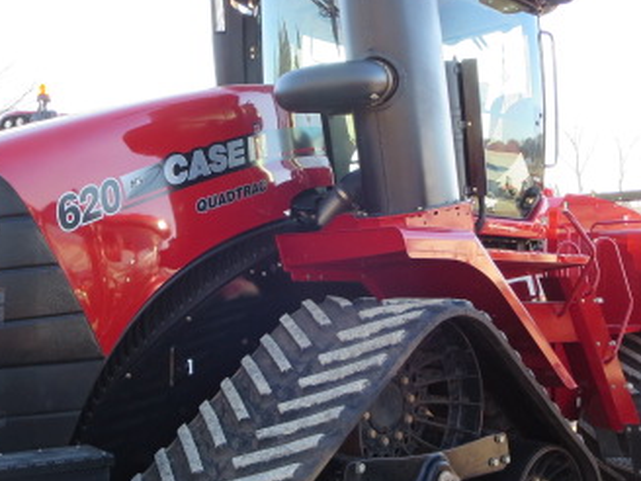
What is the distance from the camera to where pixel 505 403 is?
3.65 meters

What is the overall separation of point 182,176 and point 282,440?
38.0 inches

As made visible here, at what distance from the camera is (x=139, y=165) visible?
292cm

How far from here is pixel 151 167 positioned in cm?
296

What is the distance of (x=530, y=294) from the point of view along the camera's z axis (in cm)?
440

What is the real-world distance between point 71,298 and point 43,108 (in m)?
3.30

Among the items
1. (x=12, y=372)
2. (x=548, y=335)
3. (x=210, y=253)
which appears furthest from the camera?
(x=548, y=335)

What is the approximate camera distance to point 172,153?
119 inches

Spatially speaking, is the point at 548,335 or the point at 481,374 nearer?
the point at 481,374

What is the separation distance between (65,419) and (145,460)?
484 millimetres

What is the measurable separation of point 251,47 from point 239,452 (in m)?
2.13

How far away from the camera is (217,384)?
321 cm

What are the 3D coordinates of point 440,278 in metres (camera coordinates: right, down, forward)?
(0.45, 0.14, 3.40)

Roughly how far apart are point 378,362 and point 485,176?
1307mm

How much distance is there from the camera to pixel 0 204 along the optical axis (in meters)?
2.62

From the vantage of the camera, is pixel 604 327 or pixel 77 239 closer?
pixel 77 239

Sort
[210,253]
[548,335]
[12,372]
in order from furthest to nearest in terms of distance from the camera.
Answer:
1. [548,335]
2. [210,253]
3. [12,372]

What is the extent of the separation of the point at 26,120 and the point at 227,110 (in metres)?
2.54

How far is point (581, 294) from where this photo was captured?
4407mm

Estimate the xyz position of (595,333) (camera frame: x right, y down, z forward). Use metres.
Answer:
(1.36, 0.46, 4.48)

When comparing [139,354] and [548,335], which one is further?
[548,335]

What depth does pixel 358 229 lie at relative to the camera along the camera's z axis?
307 centimetres

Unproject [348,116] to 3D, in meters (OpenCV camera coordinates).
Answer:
(0.11, -0.49, 3.57)
